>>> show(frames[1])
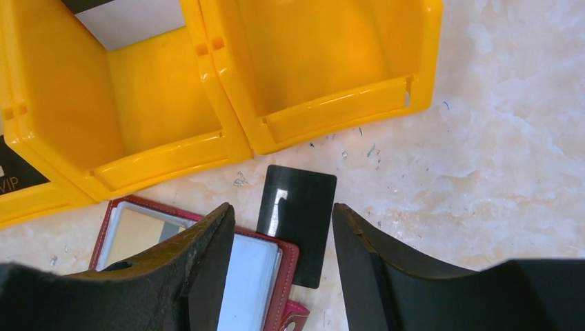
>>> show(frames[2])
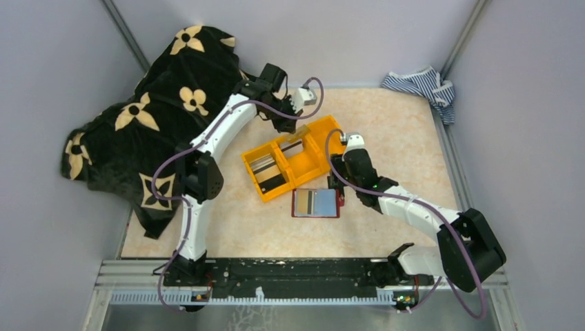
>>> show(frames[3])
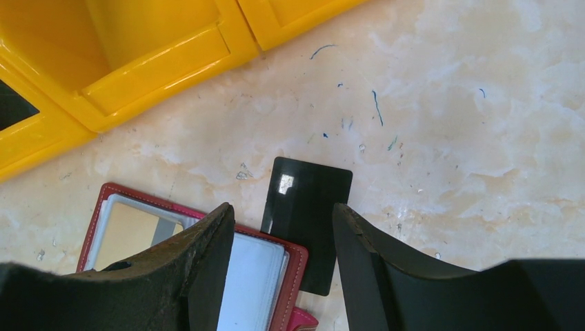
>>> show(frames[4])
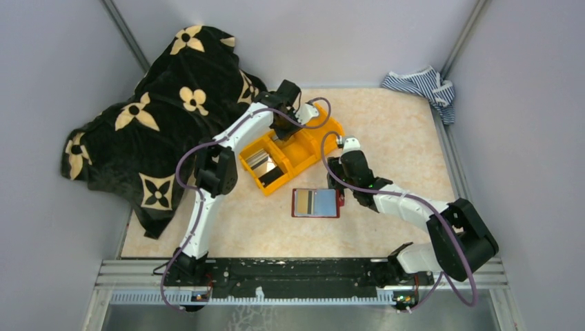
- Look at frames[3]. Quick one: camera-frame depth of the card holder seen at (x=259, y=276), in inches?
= 7.6
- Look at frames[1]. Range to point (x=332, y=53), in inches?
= 9.1
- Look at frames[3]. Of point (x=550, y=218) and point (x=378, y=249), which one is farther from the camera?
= point (x=550, y=218)
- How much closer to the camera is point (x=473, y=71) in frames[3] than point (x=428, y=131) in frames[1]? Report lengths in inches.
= 1.2
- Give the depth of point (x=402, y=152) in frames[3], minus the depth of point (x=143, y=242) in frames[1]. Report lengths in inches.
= -1.3
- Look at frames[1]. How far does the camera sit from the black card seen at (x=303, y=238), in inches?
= 8.8
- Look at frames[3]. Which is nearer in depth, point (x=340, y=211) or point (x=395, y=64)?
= point (x=340, y=211)
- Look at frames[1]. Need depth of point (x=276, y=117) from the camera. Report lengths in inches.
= 7.3
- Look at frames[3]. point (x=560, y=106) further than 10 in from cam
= No
